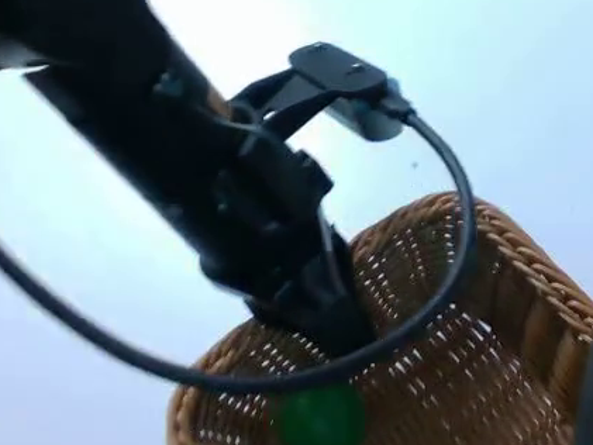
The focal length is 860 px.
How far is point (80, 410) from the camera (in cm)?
54.7
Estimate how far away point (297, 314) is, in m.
0.39
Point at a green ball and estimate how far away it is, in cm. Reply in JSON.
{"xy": [321, 423], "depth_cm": 46.7}
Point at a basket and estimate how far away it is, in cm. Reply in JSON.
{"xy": [478, 399], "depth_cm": 50.8}
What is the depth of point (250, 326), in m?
0.46
